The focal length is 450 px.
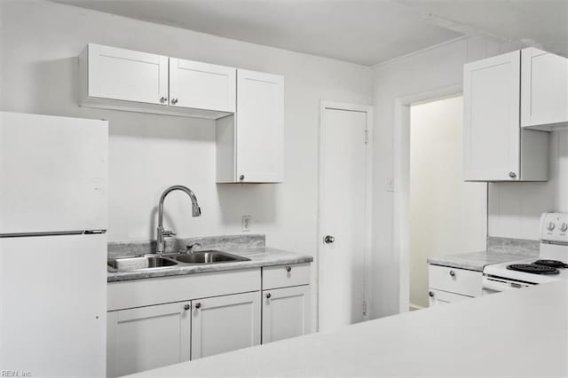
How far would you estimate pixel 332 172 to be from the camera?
3934 mm

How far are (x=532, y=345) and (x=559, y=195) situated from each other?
2444 millimetres

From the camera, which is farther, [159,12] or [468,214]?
[468,214]

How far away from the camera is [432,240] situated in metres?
4.61

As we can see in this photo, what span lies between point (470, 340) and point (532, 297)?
15.3 inches

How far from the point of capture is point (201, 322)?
2613 mm

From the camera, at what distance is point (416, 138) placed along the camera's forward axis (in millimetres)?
4820

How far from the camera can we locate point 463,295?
8.92 feet

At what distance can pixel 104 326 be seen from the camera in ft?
7.27

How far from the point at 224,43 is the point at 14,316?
90.5 inches

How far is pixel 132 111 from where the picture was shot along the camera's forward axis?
9.88 feet

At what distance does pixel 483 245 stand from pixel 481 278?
2.33 ft

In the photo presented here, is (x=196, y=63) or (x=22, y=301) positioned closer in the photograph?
(x=22, y=301)

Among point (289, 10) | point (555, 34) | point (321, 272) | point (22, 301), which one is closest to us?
point (555, 34)

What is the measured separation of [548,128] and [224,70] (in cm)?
207

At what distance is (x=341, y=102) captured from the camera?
3.96 meters

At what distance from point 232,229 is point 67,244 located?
4.76 feet

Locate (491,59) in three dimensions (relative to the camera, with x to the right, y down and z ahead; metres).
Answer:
(1.31, -0.82, 2.84)

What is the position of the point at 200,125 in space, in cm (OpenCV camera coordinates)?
(-61, -46, 329)

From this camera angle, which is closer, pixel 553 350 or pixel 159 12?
pixel 553 350

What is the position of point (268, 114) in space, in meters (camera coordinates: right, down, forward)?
(-0.11, -0.53, 3.22)

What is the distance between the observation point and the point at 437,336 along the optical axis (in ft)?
2.63

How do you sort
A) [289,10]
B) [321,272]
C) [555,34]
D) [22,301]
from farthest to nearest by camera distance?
[321,272], [289,10], [22,301], [555,34]
